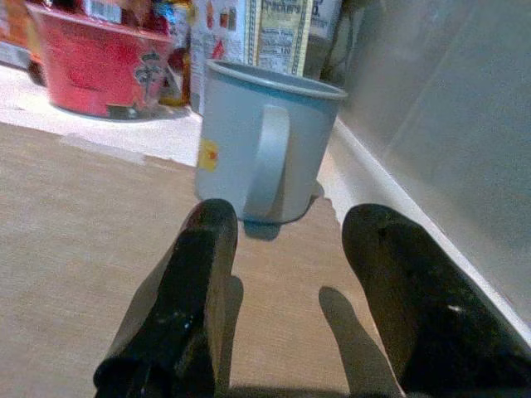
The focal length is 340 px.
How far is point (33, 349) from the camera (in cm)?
9.8
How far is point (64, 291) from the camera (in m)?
0.119
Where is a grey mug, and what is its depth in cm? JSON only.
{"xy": [264, 151], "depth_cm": 14.4}
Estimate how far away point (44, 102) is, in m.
0.321
